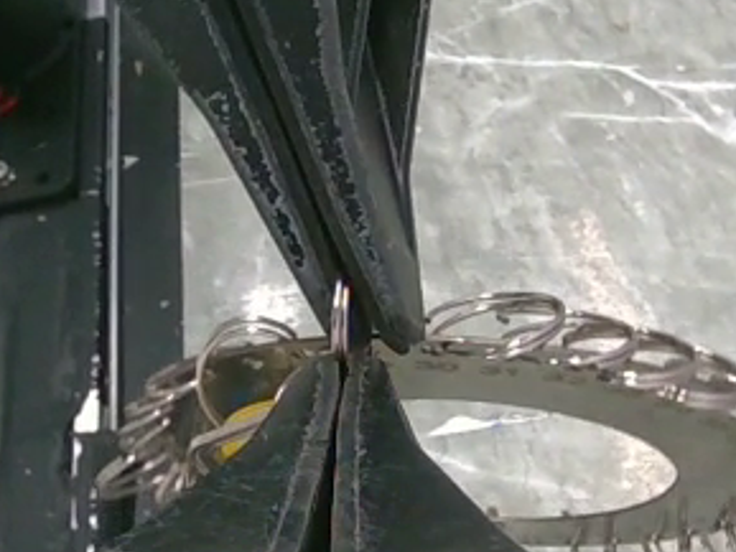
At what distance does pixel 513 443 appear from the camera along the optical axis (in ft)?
1.307

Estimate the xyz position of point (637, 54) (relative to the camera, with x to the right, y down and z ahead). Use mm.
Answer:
(129, -106, 473)

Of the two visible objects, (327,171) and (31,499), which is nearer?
(327,171)

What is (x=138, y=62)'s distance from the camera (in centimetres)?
53.0

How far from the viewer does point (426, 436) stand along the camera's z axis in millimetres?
406

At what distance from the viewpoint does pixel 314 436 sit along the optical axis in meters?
0.109

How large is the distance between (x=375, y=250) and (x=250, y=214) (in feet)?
1.094

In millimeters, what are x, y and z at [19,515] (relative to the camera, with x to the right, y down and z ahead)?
(-146, 100, 420)

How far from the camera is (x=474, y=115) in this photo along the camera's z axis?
474 mm

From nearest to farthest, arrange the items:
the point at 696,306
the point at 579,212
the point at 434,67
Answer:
the point at 696,306, the point at 579,212, the point at 434,67

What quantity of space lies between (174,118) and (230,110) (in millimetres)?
386

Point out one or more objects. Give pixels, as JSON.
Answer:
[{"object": "keyring", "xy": [716, 413]}]

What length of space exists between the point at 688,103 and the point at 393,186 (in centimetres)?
33.9

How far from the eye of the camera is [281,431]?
111 mm

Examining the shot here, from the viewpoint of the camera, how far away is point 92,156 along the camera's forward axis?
501mm

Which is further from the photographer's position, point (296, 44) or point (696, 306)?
point (696, 306)

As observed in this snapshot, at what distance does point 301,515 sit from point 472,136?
394 millimetres

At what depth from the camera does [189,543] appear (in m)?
0.080
